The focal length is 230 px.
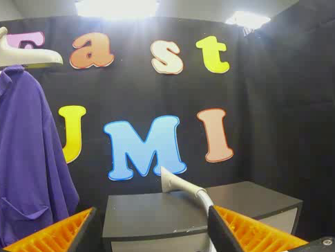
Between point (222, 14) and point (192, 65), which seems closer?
point (192, 65)

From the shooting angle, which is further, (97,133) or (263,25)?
(263,25)

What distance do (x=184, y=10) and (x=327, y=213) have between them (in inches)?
132.62

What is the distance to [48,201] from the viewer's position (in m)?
0.434

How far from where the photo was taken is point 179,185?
70.8 centimetres

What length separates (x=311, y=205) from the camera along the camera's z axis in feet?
2.611

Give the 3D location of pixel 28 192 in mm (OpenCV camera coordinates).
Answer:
(-302, 175, 413)

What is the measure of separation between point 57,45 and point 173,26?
0.688m

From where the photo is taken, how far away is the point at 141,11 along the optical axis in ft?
8.935

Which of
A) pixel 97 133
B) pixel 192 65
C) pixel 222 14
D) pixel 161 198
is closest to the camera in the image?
pixel 161 198

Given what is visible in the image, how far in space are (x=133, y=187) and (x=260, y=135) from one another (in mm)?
696

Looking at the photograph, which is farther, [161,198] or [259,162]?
[259,162]

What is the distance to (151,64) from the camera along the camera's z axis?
113.3cm

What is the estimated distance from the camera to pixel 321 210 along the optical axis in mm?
738

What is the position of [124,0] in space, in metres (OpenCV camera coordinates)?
(-0.584, -2.015, 2.683)

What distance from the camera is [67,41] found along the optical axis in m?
1.031

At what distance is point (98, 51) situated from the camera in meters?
1.073

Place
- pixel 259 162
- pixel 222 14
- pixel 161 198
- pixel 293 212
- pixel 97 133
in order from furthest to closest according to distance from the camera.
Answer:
pixel 222 14
pixel 259 162
pixel 97 133
pixel 161 198
pixel 293 212

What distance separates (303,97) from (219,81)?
0.482 m

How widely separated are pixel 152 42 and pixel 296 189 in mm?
1135

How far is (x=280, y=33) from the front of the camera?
1.016m

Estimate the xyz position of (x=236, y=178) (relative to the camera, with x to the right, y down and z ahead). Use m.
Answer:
(0.358, 0.313, 1.118)

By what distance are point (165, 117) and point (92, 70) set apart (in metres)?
0.451
